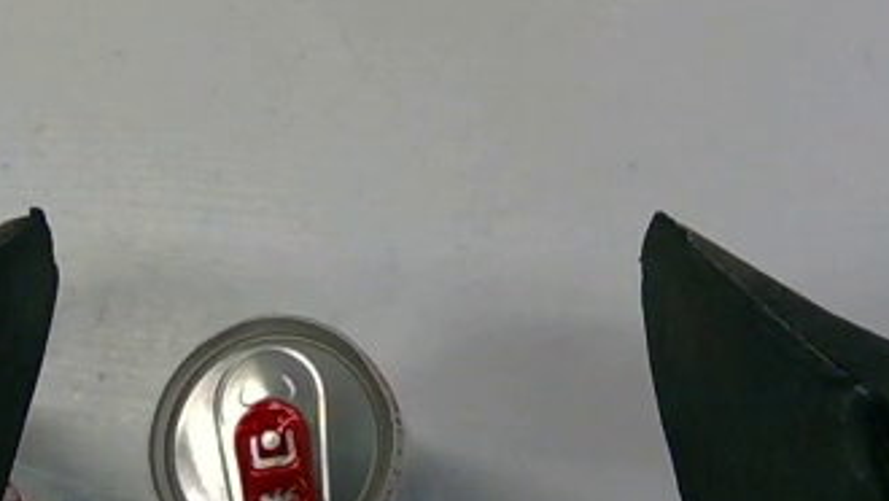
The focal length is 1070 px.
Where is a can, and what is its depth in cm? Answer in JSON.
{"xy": [278, 440], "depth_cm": 21.4}
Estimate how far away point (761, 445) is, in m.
0.10
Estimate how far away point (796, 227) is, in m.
0.36
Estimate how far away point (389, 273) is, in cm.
36.6
